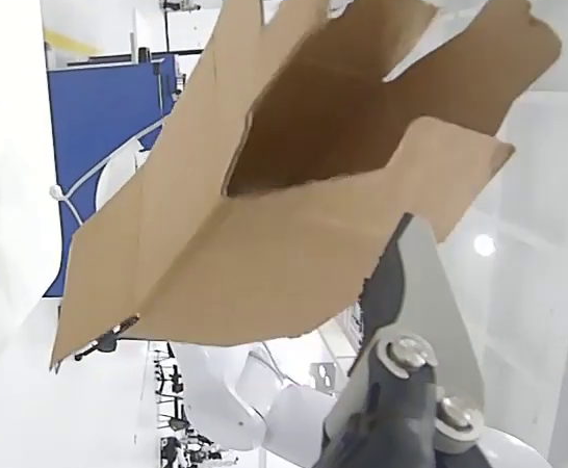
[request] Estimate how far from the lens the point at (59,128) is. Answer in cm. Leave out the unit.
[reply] 112.4
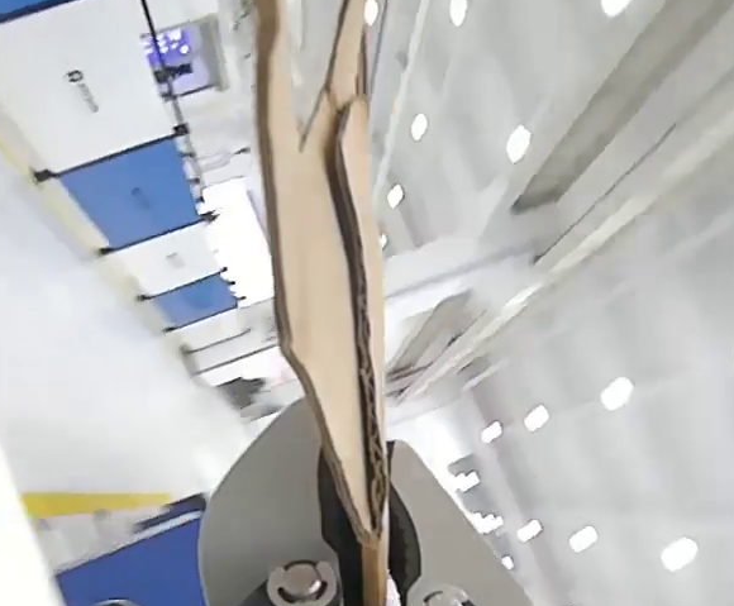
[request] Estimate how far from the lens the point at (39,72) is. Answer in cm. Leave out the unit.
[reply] 366.0
